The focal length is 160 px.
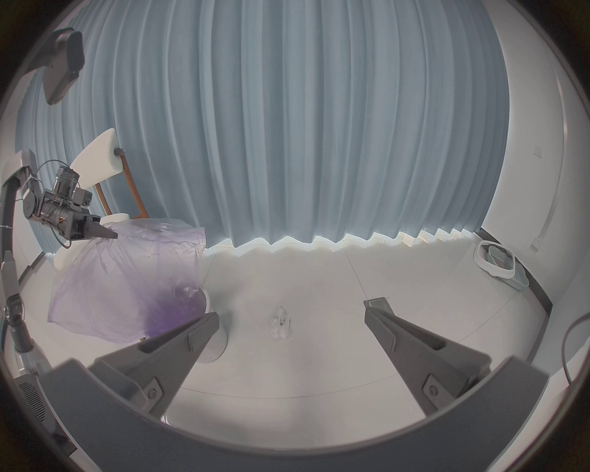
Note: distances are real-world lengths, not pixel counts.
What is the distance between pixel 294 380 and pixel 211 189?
3.119ft

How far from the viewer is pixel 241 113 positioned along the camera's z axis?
608 mm

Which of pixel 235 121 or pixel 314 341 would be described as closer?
pixel 314 341

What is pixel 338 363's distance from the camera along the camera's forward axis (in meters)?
0.449

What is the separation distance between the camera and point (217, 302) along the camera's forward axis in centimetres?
66.0

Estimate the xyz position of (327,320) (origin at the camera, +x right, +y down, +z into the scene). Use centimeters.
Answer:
(13.3, 33.6, 58.8)

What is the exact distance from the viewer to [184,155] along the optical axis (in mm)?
618

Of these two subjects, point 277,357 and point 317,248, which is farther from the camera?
point 317,248

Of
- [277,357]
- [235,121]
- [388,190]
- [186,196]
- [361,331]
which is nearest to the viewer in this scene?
[277,357]

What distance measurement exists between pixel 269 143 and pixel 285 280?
64.9cm

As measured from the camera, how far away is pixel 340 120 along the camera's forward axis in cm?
61.3

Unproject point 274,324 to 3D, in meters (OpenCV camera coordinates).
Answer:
(-0.074, 0.320, 0.536)

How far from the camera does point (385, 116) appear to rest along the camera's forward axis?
58.9cm

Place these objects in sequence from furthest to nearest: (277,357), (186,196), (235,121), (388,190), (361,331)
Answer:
(388,190), (186,196), (235,121), (361,331), (277,357)

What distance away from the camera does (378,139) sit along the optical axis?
663 mm

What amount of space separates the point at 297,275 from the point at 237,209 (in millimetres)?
480

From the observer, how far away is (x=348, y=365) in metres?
0.437

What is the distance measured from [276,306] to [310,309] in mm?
147

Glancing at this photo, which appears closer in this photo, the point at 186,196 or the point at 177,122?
the point at 177,122

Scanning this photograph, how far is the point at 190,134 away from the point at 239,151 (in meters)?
0.257

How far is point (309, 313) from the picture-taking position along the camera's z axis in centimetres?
62.1

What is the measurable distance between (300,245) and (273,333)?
0.582 m

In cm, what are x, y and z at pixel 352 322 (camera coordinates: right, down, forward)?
(23.3, 34.4, 57.4)
